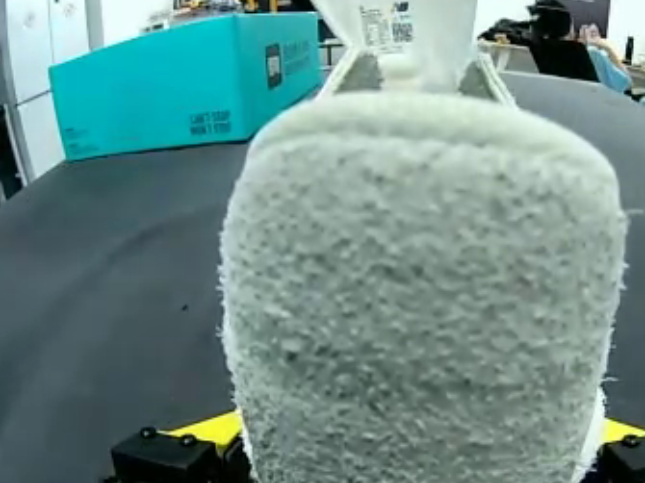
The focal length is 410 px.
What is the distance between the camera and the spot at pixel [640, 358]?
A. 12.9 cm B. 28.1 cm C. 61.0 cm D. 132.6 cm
A

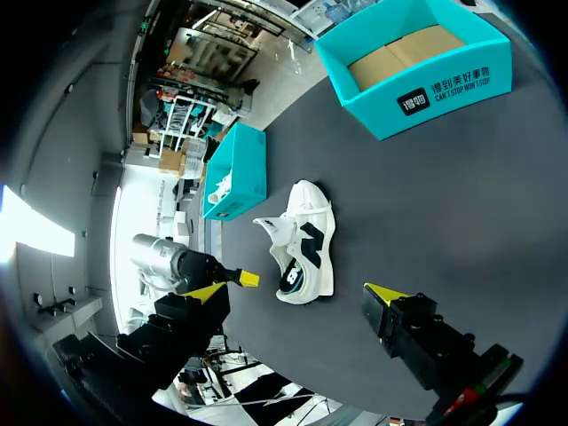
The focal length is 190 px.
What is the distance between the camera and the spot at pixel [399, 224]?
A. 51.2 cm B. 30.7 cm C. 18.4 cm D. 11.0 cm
B

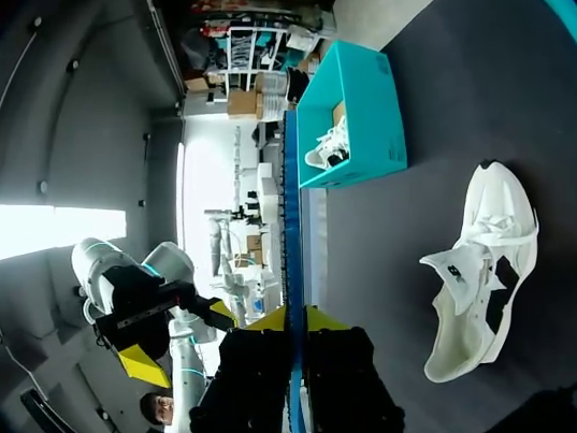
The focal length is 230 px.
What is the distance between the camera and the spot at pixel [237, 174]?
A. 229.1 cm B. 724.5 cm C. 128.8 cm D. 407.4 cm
D

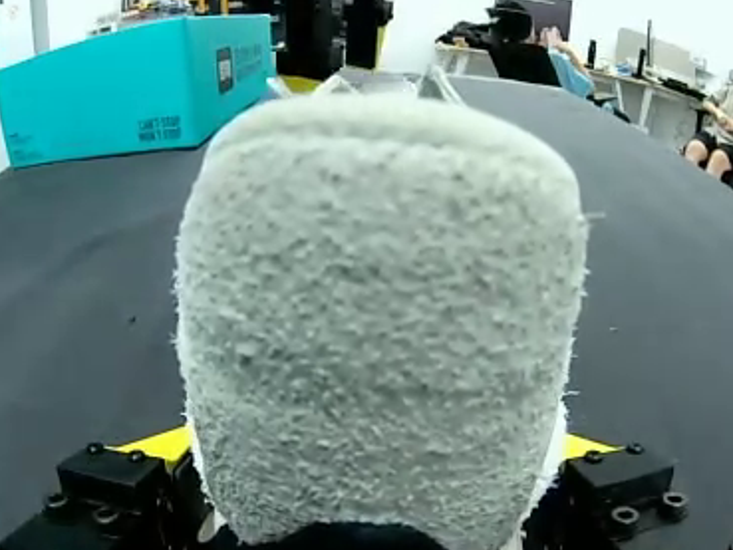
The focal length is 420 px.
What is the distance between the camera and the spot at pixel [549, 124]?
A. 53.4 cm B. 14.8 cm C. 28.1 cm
A

